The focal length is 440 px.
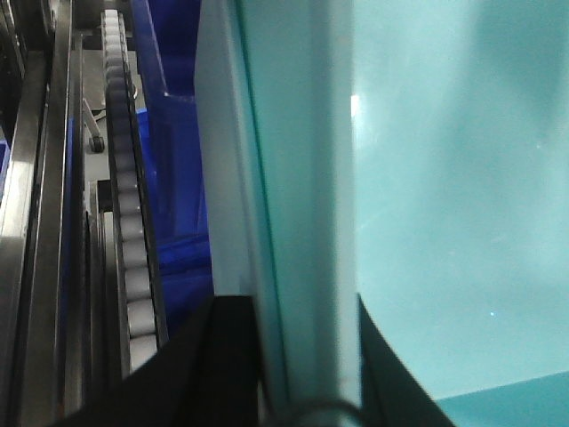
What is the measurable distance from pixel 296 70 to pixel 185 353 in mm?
53

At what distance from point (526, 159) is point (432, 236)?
0.07 m

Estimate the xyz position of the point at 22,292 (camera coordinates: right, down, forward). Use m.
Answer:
(-0.211, 0.082, 0.370)

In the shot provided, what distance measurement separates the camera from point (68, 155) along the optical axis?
1.584 feet

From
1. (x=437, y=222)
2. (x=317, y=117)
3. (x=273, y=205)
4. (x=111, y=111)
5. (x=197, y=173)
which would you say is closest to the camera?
(x=317, y=117)

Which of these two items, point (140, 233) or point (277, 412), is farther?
point (140, 233)

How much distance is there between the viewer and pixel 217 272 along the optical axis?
18.8 cm

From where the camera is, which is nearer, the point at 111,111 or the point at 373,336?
the point at 373,336

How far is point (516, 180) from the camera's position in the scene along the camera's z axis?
20.7cm

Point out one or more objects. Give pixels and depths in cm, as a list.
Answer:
- roller track [129,223]: 46.6 cm
- pale sky-blue bin [444,197]: 19.0 cm

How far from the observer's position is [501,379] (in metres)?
0.22

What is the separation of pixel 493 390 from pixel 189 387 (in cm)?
20.7

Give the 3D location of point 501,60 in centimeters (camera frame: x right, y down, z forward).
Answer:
(10.3, -6.1, 20.0)

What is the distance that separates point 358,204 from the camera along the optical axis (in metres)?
0.21

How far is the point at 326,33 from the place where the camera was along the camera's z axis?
0.208ft

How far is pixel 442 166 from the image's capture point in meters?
0.19

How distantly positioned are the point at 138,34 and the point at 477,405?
1.600 feet

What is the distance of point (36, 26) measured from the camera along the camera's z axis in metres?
0.66
